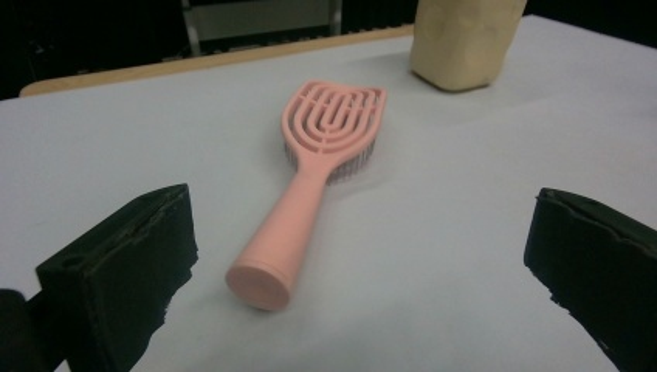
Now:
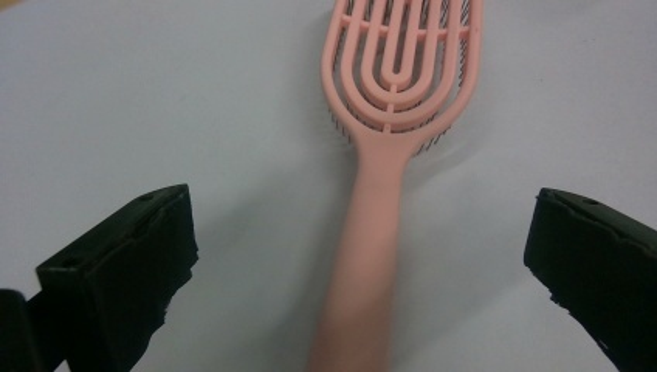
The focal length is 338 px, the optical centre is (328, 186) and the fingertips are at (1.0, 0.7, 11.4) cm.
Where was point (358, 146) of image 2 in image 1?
[299, 161]
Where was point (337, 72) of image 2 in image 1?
[291, 122]
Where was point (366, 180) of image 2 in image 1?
[300, 176]
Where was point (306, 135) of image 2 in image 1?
[265, 168]
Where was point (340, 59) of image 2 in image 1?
[294, 116]
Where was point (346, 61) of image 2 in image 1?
[298, 117]
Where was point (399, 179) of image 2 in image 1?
[324, 177]
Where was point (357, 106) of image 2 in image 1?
[302, 139]
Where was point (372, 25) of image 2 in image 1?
[318, 103]
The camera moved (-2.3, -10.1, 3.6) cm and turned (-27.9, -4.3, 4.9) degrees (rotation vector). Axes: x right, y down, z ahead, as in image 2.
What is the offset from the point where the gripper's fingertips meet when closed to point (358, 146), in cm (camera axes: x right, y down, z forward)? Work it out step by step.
Match in image 1: (299, 161)
Lens distortion: small
With the camera's turn undone = (299, 161) rotated by (27.9, 4.3, -4.9) degrees = (312, -23)
Shift in y = -23 - 146 = -169 px
Pixels from centre = -23 - 186 = -209 px
Depth = (focal length × move down - pixels from centre × move ahead) / shift = (338 × (-10.1) - (-209) × 3.6) / (-169) = (-3413.8 - (-752.4)) / (-169) = -2661.4 / (-169) = 15.7 cm
Right of the camera = (x - centre x) × depth / focal length = (358 - 328) × 15.7 / 338 = 1.4 cm
Down from the camera = (y - centre y) × depth / focal length = (146 - 186) × 15.7 / 338 = -1.9 cm
Offset = (right, down, depth) - fingertips = (1.4, -1.9, 15.7) - (1.0, 0.7, 11.4) = (0.4, -2.6, 4.3) cm
Between the fingers? no
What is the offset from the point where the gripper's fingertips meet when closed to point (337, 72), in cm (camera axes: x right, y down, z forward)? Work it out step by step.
Match in image 1: (291, 122)
Lens distortion: small
With the camera's turn undone = (291, 122) rotated by (27.9, 4.3, -4.9) degrees = (296, -79)
Shift in y = -79 - 72 = -151 px
Pixels from centre = -79 - 186 = -265 px
Depth = (focal length × move down - pixels from centre × move ahead) / shift = (338 × (-10.1) - (-265) × 3.6) / (-151) = (-3413.8 - (-954)) / (-151) = -2459.8 / (-151) = 16.3 cm
Right of the camera = (x - centre x) × depth / focal length = (337 - 328) × 16.3 / 338 = 0.4 cm
Down from the camera = (y - centre y) × depth / focal length = (72 - 186) × 16.3 / 338 = -5.5 cm
Offset = (right, down, depth) - fingertips = (0.4, -5.5, 16.3) - (1.0, 0.7, 11.4) = (-0.6, -6.2, 4.9) cm
Between the fingers? no
